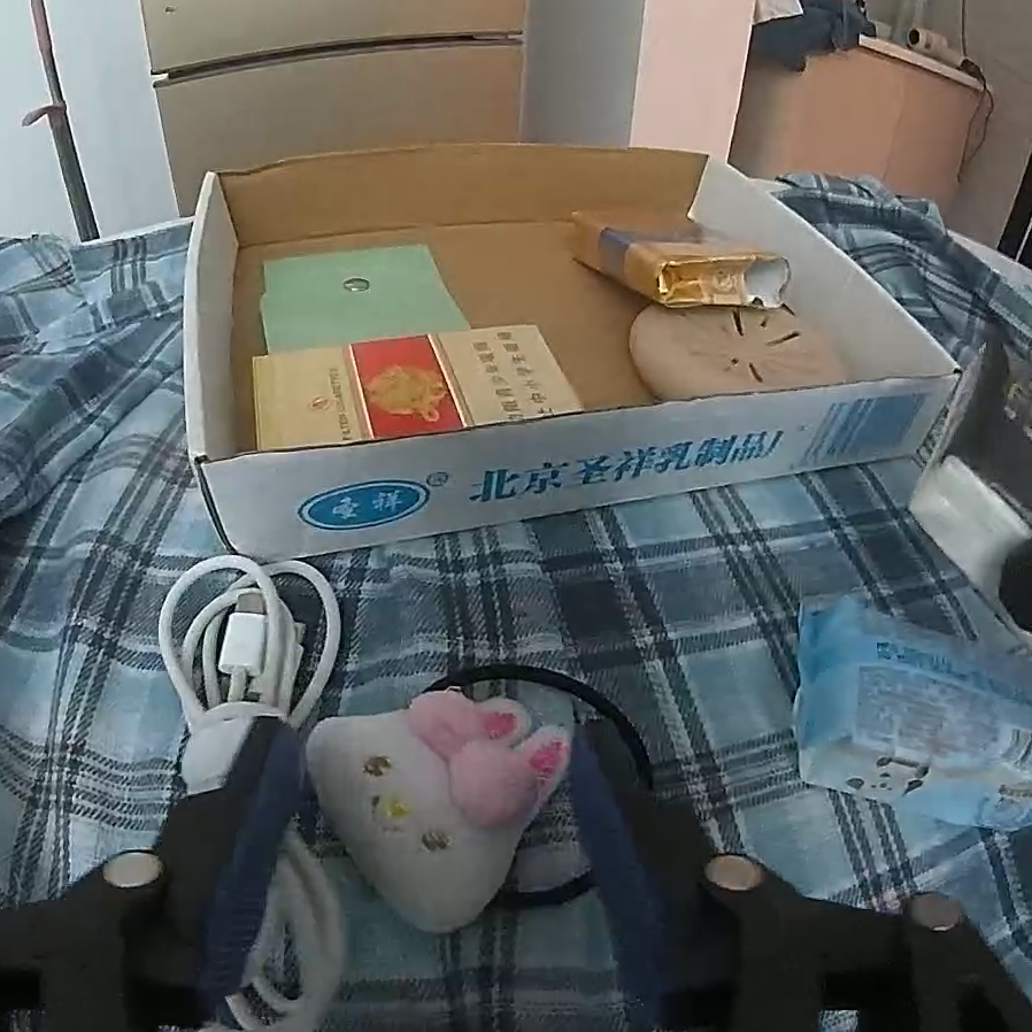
Should the camera swing right or left to bring the gold packet @ (674, 263) toward the centre of the view?
Right
If one sentence says the gold packet @ (674, 263) is not left of centre and another says the gold packet @ (674, 263) is not right of centre, which sentence is wrong, the first or the second?
The second
